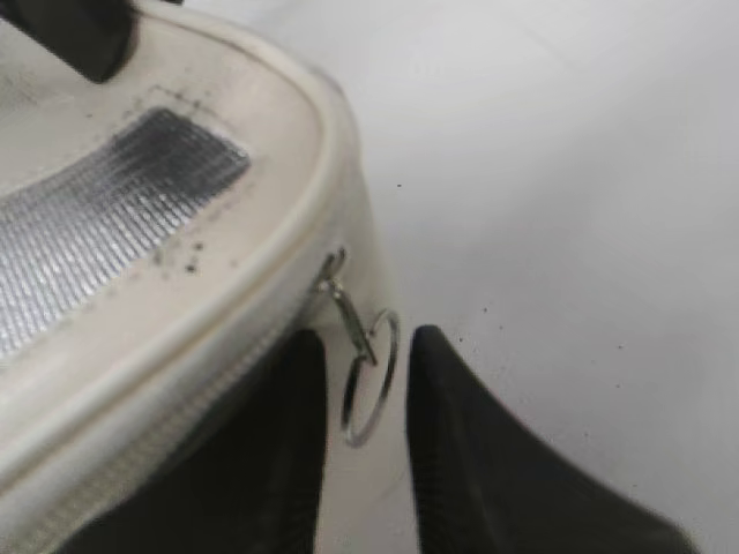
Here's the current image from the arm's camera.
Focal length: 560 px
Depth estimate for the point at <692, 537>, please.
Roughly 18.1 cm from the viewpoint.
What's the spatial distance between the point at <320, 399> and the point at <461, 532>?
It's about 4.5 cm.
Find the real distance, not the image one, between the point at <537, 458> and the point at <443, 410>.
1.6 cm or so.
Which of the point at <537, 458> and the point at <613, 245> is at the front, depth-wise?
The point at <537, 458>, it seems.
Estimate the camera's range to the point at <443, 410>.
Looks like 8.5 cm.
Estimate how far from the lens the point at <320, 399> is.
About 10.3 cm.
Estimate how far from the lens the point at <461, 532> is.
6.3 cm, roughly.
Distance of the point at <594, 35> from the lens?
Roughly 30.8 cm from the viewpoint.
